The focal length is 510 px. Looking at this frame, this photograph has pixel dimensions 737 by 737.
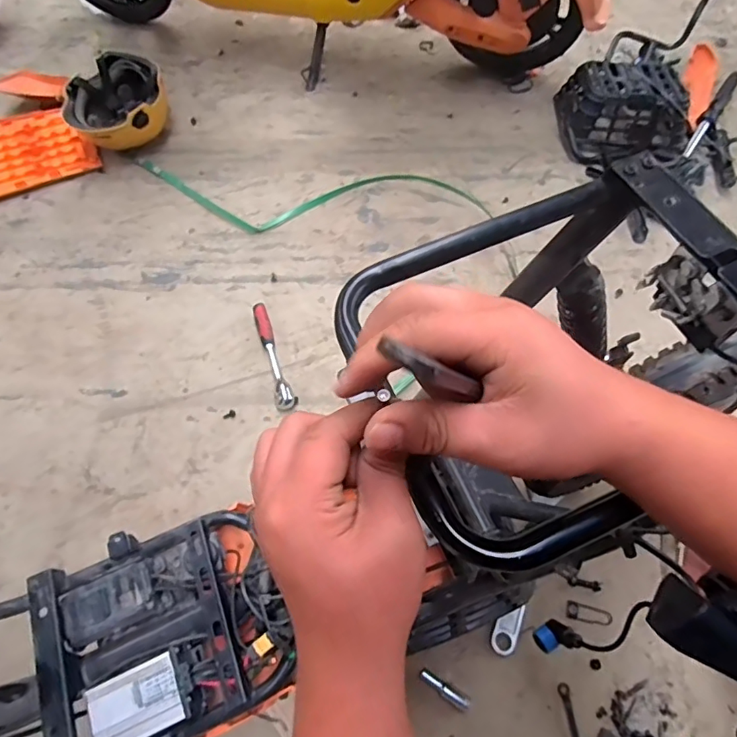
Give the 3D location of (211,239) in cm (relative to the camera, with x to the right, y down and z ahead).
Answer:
(-36.4, -30.0, 118.8)

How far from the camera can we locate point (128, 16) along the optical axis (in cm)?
160.6

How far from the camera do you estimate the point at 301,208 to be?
124.7 cm

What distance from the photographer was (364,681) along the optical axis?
22.8 cm

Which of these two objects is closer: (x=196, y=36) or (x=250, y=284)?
(x=250, y=284)

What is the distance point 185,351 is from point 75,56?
1159 mm

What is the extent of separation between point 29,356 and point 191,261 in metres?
0.379

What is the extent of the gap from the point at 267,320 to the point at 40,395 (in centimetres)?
46.1

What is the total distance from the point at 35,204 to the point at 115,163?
8.35 inches

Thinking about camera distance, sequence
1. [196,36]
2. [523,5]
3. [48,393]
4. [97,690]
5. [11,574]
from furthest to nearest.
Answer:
1. [196,36]
2. [523,5]
3. [48,393]
4. [11,574]
5. [97,690]

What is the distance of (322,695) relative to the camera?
228 mm

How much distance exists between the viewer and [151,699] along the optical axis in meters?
0.526

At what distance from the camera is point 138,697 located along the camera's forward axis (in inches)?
20.89

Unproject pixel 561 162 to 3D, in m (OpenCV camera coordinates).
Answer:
(0.500, -0.533, 1.324)

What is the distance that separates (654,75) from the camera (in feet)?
4.275

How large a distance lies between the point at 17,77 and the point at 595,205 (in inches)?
62.85

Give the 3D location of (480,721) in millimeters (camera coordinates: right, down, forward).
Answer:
(162, 511, 741)

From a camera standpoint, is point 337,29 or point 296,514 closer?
point 296,514

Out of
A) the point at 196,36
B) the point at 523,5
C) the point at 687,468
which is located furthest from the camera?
the point at 196,36

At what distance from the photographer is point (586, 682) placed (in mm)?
764

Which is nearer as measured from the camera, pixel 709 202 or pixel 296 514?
pixel 296 514

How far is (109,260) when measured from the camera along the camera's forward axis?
3.793 feet

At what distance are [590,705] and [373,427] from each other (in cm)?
78.5
